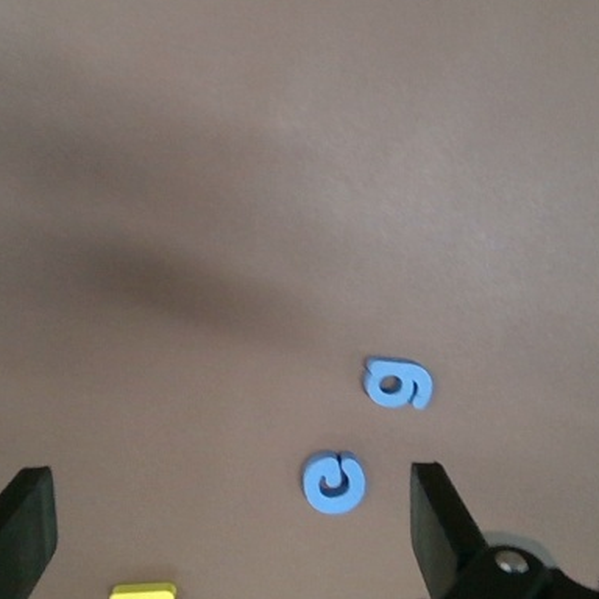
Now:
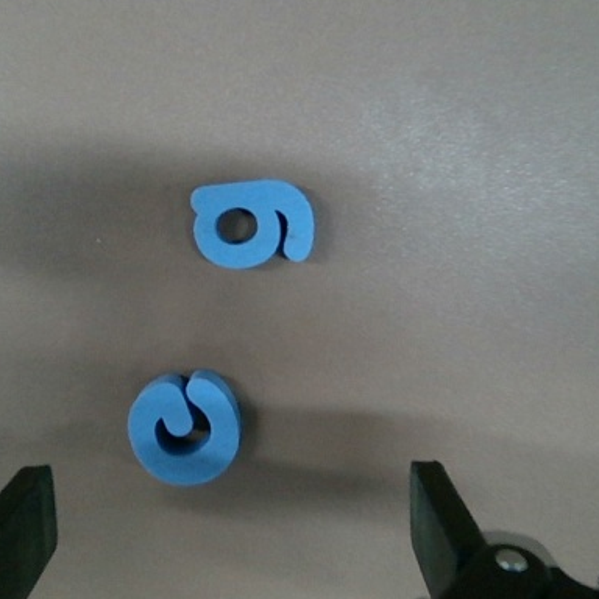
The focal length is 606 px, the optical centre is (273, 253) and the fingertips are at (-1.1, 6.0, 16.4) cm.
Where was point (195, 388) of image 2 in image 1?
[347, 464]
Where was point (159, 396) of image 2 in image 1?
[326, 464]
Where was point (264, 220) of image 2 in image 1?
[405, 384]
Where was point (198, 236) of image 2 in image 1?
[368, 385]
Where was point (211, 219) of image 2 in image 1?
[378, 378]
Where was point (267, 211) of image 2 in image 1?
[408, 380]
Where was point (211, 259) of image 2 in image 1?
[372, 398]
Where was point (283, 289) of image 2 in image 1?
[405, 420]
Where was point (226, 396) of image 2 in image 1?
[365, 472]
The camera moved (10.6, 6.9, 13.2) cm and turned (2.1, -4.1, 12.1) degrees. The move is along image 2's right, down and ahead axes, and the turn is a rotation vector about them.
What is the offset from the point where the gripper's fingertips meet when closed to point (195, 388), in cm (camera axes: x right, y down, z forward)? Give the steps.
In image 1: (347, 464)
Lens distortion: small
With the camera's turn undone = (347, 464) rotated by (-2.1, 4.1, -12.1) degrees = (439, 467)
Parallax in x = 439 - 195 = 244 px
Pixels from centre = 439 - 273 = 166 px
Depth = (focal length * move right - pixels from centre * move ahead) / parallax = (606 * 10.6 - 166 * 13.2) / 244 = (6423.6 - 2191.2) / 244 = 4232.4 / 244 = 17.3 cm
Right of the camera = (x - centre x) * depth / focal length = (195 - 273) * 17.3 / 606 = -2.2 cm
Down from the camera = (y - centre y) * depth / focal length = (388 - 253) * 17.3 / 606 = 3.9 cm
Offset = (right, down, depth) - fingertips = (-2.2, 3.9, 17.3) - (-1.1, 6.0, 16.4) = (-1.1, -2.1, 0.9) cm
Would the fingertips close on that exact spot? no
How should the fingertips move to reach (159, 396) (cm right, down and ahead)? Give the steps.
In image 1: (326, 464)
Lens distortion: small
With the camera's turn undone = (326, 464) rotated by (-2.1, 4.1, -12.1) degrees = (417, 471)
Parallax in x = 417 - 159 = 258 px
Pixels from centre = 417 - 273 = 144 px
Depth = (focal length * move right - pixels from centre * move ahead) / parallax = (606 * 10.6 - 144 * 13.2) / 258 = (6423.6 - 1900.8) / 258 = 4522.8 / 258 = 17.5 cm
Right of the camera = (x - centre x) * depth / focal length = (159 - 273) * 17.5 / 606 = -3.3 cm
Down from the camera = (y - centre y) * depth / focal length = (396 - 253) * 17.5 / 606 = 4.1 cm
Offset = (right, down, depth) - fingertips = (-3.3, 4.1, 17.5) - (-1.1, 6.0, 16.4) = (-2.2, -1.9, 1.1) cm
Would the fingertips close on that exact spot? maybe
